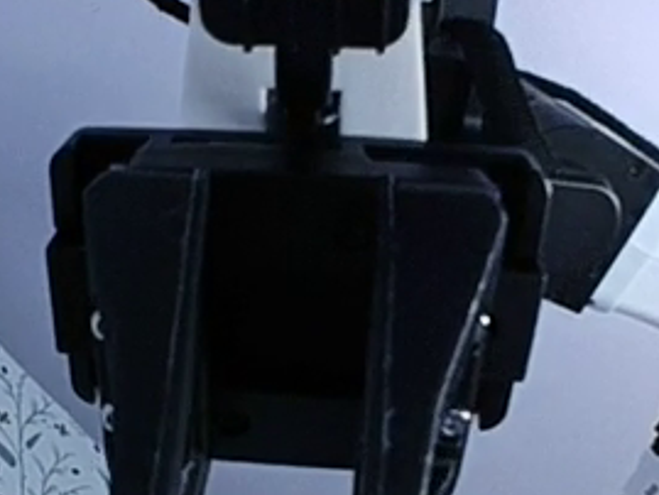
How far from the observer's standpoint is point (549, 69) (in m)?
0.629

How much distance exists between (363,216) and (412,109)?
1.48 inches

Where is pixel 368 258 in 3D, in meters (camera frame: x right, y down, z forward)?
(0.007, 0.002, 0.156)

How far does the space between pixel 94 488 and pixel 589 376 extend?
410 millimetres

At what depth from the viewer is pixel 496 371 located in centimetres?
18.0

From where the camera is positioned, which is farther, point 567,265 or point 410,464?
point 567,265

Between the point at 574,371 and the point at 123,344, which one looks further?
the point at 574,371

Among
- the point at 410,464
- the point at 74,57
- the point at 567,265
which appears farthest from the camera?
the point at 74,57

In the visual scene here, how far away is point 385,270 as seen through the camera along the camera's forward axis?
13.2 centimetres

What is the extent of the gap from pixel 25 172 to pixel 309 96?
1.831ft

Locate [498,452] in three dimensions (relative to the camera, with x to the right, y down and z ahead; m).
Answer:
(0.147, 0.172, 0.693)

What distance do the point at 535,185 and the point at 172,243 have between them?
0.252ft

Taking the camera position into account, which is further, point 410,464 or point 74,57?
point 74,57

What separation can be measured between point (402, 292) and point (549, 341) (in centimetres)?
57.9

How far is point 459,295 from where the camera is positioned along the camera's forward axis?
130 mm

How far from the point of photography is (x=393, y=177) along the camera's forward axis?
14.8 cm

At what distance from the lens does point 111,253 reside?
13.1 centimetres

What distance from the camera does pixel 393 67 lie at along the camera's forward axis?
17.4cm

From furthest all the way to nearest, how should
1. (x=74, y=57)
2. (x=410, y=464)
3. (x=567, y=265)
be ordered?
1. (x=74, y=57)
2. (x=567, y=265)
3. (x=410, y=464)

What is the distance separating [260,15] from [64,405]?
1.896 feet

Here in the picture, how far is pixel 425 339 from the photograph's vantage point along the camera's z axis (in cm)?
12.3

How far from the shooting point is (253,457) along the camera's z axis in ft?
0.581

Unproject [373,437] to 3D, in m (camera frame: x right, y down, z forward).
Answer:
(0.006, 0.026, 0.114)
